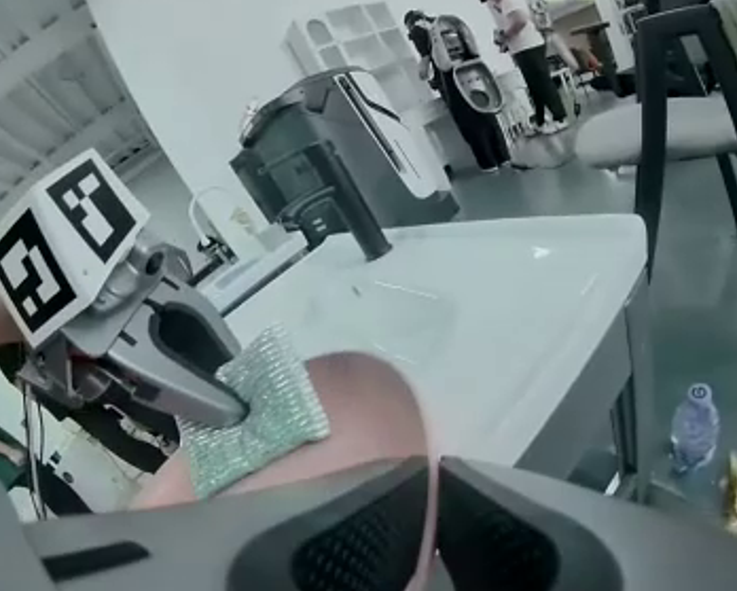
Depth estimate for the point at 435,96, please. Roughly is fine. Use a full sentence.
The distance between the lens and the point at 435,96 is 2.6m.

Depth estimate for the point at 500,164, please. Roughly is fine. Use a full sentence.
The distance between the lens and the point at 500,164 is 2.4m.

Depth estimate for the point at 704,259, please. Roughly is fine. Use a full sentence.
The distance between the lens and the point at 704,259 is 0.6m.

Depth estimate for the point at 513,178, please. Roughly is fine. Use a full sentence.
The distance between the lens and the point at 513,178 is 2.0m.

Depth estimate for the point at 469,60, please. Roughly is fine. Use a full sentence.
The distance between the lens and the point at 469,60 is 2.0m.

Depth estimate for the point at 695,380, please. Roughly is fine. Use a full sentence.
The distance between the lens and the point at 695,380 is 0.4m.

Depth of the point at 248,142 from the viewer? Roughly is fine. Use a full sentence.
The point at 248,142 has a depth from the camera of 1.6m.

